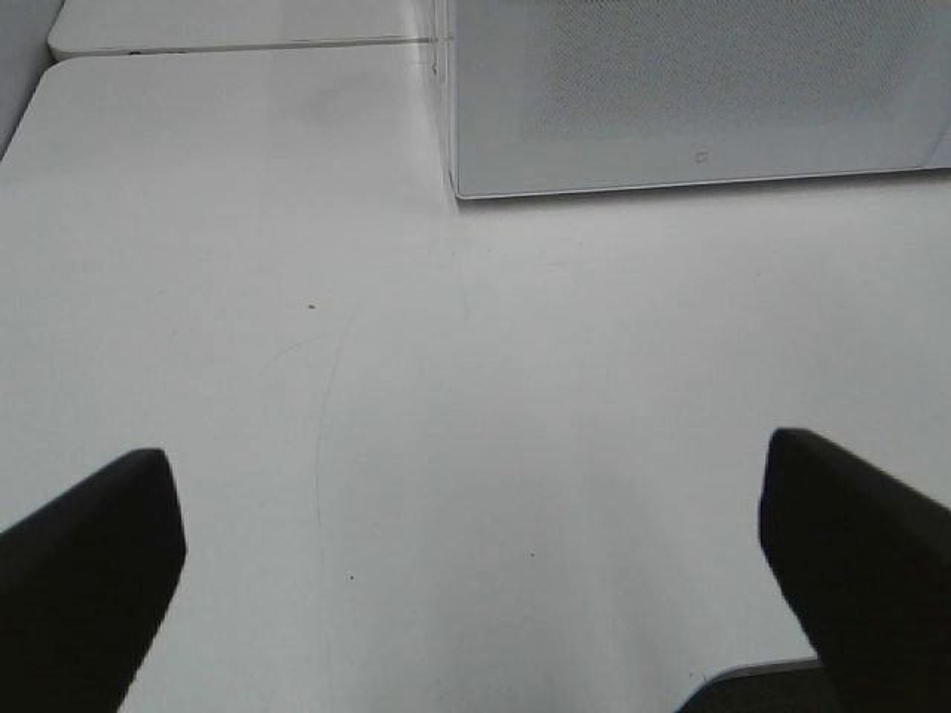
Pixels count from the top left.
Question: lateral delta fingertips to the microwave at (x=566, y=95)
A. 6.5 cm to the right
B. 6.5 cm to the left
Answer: A. 6.5 cm to the right

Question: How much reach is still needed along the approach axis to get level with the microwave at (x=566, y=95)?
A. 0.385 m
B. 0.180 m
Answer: A. 0.385 m

